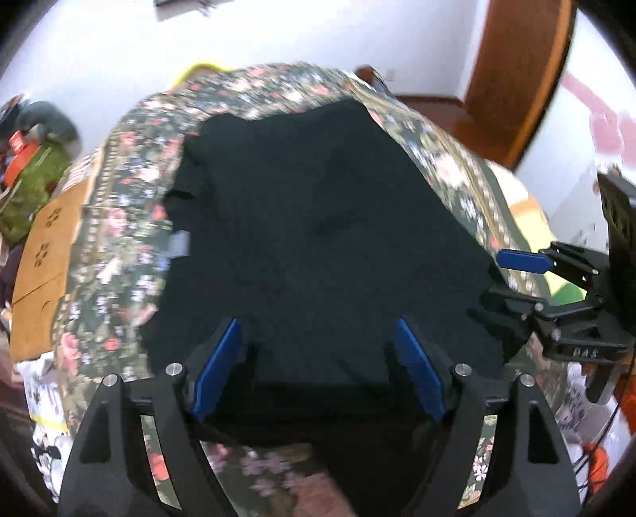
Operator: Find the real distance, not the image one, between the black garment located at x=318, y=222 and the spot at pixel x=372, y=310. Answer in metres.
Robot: It's about 0.087 metres.
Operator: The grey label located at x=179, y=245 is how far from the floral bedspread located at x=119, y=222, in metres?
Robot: Estimated: 0.270 metres.
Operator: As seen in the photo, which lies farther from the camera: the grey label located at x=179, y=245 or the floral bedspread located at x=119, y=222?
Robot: The floral bedspread is more distant.
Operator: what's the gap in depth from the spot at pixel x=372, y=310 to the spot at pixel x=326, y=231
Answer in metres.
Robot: About 0.034 metres further away.
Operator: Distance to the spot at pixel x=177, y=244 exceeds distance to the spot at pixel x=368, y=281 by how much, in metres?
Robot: Something like 0.028 metres.
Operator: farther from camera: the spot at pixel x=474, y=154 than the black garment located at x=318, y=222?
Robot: yes
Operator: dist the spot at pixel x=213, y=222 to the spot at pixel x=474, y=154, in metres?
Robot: Estimated: 0.394 metres.
